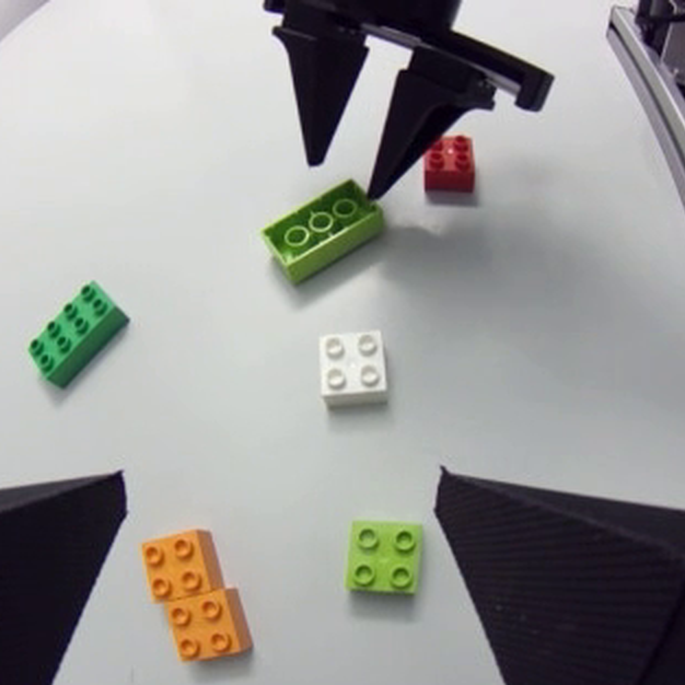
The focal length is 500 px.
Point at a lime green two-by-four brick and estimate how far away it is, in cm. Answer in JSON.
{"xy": [335, 219], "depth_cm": 27.2}
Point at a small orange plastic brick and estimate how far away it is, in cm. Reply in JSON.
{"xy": [180, 556], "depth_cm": 21.7}
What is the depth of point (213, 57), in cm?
40.3
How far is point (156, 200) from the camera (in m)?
0.339
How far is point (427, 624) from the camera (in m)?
0.197
